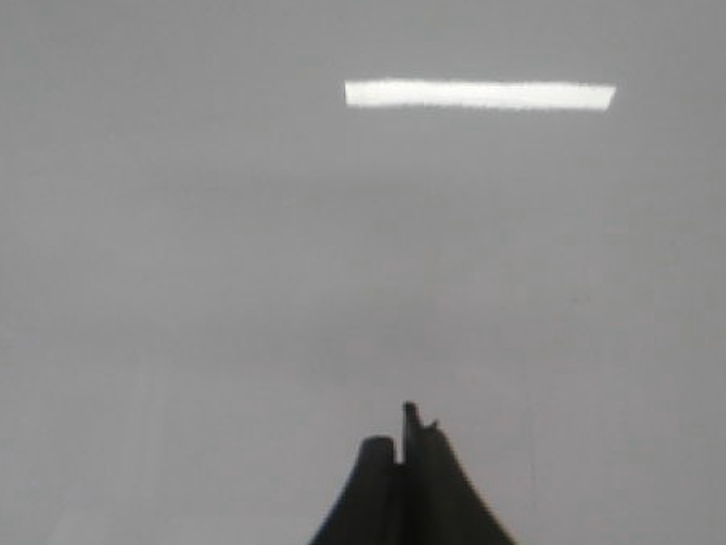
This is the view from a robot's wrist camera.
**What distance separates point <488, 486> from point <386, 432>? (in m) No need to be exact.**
0.06

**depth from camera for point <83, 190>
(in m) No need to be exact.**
0.40

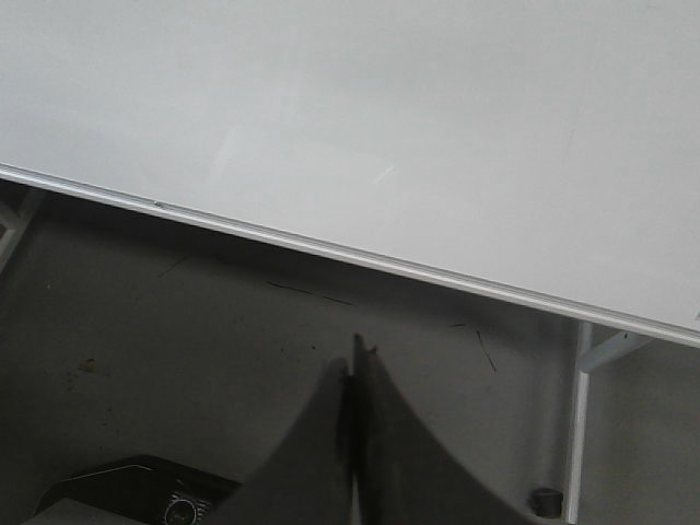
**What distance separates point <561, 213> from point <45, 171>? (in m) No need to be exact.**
0.48

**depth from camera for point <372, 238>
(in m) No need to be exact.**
0.49

